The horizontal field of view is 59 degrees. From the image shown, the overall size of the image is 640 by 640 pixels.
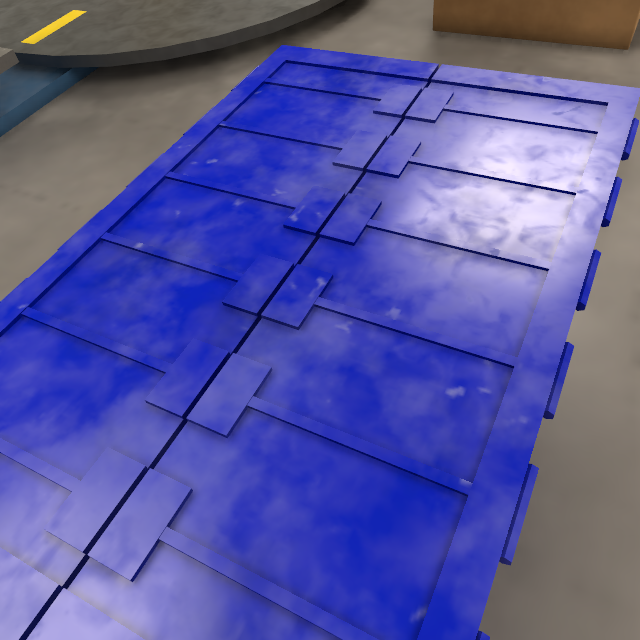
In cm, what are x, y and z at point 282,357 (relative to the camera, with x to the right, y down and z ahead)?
(-2.8, 2.8, 41.7)

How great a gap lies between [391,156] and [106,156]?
2.798ft

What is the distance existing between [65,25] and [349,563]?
5.434ft

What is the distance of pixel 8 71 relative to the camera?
1457 millimetres

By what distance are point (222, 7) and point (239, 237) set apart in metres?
1.221

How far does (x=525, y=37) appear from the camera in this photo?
132.7 cm

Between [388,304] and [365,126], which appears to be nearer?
[388,304]

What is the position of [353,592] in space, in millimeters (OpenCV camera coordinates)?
(18, 148, 308)

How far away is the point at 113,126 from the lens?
50.59 inches

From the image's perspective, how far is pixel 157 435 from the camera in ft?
1.267

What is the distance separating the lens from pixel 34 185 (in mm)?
1164

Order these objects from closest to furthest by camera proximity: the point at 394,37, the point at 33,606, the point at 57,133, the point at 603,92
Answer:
the point at 33,606
the point at 603,92
the point at 57,133
the point at 394,37

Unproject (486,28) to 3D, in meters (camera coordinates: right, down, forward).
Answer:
(0.396, -0.693, 1.352)

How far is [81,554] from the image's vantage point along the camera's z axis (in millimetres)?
339

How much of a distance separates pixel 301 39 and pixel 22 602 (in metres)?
1.453

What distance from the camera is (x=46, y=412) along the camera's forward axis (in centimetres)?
40.9

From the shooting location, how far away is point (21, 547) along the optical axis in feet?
1.134

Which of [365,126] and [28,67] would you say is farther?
[28,67]

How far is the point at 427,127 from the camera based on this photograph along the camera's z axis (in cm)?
59.1

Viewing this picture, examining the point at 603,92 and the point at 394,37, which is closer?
the point at 603,92

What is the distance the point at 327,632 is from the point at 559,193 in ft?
1.312

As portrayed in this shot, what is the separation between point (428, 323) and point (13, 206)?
3.303ft

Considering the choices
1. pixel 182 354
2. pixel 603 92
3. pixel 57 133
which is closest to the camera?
pixel 182 354
